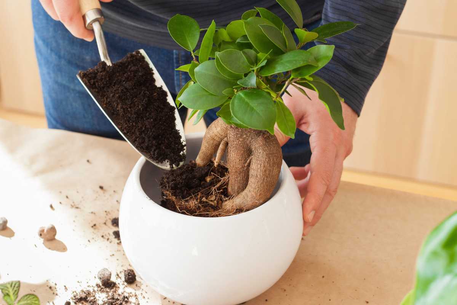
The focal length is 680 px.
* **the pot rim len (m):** 0.170
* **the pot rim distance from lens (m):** 0.735
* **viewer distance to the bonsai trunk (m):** 0.792
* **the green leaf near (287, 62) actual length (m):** 0.054
